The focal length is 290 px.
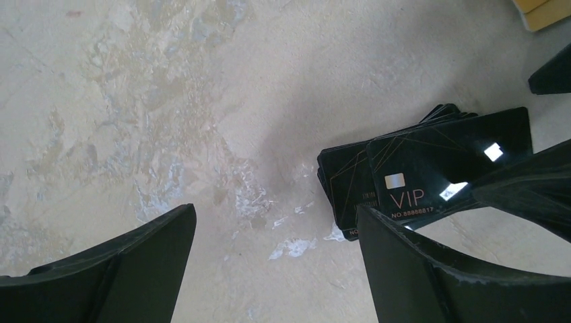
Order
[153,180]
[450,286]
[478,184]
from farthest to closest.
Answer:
1. [153,180]
2. [478,184]
3. [450,286]

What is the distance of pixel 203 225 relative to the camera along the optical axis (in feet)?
0.778

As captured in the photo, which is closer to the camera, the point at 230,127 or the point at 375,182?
the point at 375,182

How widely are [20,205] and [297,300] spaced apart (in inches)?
10.81

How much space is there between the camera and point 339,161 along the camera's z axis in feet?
0.607

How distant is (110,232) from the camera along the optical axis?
25.7cm

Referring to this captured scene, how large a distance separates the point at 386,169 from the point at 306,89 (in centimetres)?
7.8

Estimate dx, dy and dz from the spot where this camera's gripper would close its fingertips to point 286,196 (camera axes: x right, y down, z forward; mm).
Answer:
(5, 1, 71)

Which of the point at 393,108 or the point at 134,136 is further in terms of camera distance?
the point at 134,136

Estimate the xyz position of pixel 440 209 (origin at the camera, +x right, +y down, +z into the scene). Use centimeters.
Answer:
(9.2, 2.8, 17.6)

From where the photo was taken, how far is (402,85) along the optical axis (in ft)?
0.623

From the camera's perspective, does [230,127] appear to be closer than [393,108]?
No

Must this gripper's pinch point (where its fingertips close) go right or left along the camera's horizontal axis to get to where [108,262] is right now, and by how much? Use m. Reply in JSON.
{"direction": "left", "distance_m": 0.041}

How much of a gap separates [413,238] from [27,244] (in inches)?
13.87

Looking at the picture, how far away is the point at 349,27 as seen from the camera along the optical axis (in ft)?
0.623

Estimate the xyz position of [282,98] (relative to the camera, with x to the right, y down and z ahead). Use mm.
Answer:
(-5, -47, 207)

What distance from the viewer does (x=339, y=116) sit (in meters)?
0.201

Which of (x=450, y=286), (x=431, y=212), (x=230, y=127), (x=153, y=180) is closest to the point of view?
(x=450, y=286)

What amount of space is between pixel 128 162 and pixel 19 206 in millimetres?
133

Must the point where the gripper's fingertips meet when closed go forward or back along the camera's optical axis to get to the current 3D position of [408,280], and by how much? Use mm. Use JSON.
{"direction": "back", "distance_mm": 63}

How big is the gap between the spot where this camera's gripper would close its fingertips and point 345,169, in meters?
0.061

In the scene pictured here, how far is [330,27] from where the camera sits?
19.2 centimetres

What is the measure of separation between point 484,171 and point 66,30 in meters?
0.320

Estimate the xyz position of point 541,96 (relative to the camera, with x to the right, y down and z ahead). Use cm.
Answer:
(15.4, -4.1, 17.6)

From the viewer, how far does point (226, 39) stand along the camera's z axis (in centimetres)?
20.7

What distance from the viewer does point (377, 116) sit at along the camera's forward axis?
19.6 cm

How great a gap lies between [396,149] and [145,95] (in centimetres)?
19.1
